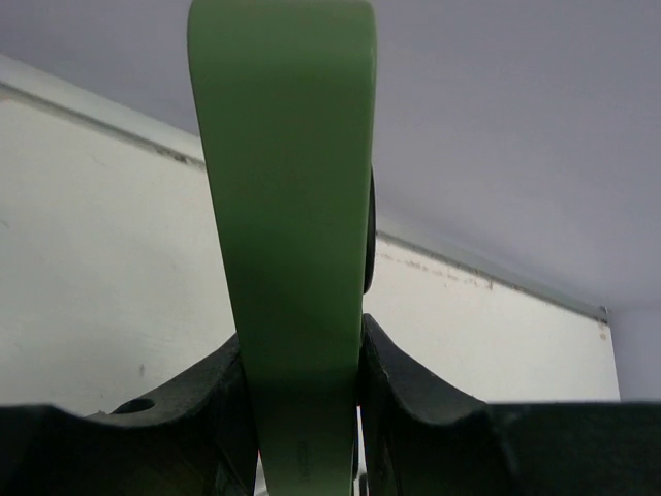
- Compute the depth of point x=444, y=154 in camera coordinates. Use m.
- About 0.348 m from the camera.
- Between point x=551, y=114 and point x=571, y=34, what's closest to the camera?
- Going with point x=571, y=34.
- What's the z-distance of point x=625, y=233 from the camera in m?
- The depth is 0.465 m.
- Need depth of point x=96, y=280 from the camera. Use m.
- Maybe 0.271 m.
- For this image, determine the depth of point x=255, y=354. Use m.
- Somewhere near 0.088 m.
